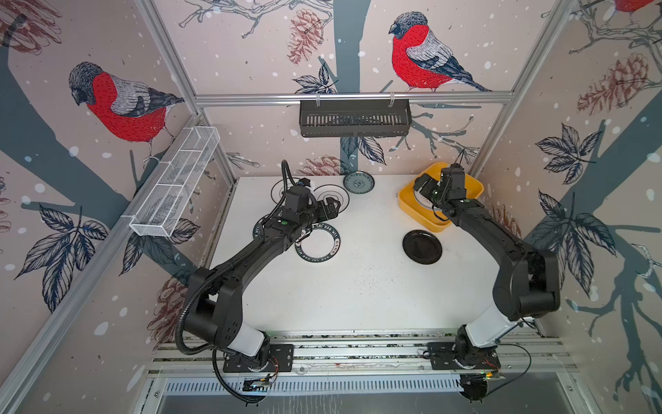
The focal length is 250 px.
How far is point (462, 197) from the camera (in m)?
0.704
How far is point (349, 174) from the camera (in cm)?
123.5
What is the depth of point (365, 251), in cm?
97.9
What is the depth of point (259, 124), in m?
1.056
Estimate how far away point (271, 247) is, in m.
0.558
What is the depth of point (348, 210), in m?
1.098
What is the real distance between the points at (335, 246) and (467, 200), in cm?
50.5
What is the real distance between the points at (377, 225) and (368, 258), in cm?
15.8
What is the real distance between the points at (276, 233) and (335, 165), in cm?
68.0
